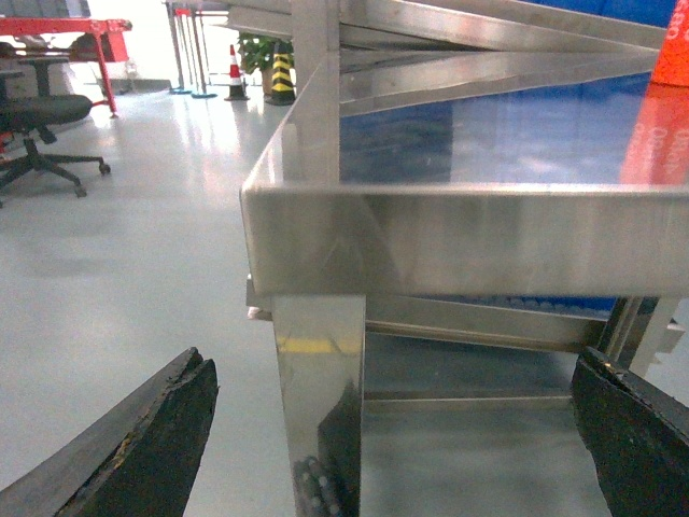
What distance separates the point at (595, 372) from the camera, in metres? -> 0.090 metres
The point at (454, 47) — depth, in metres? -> 0.689 metres
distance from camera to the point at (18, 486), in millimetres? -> 60 millimetres
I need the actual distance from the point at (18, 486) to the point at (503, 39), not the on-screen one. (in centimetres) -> 77.2 centimetres
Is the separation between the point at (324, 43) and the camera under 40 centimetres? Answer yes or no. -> no
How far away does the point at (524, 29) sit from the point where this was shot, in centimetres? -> 65.2 centimetres
